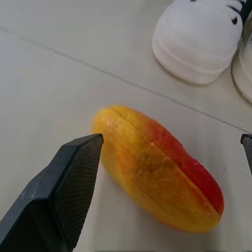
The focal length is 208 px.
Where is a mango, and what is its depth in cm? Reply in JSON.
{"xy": [156, 172], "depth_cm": 11.5}
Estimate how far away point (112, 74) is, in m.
0.209
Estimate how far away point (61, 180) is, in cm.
6.1
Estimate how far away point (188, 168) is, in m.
0.115
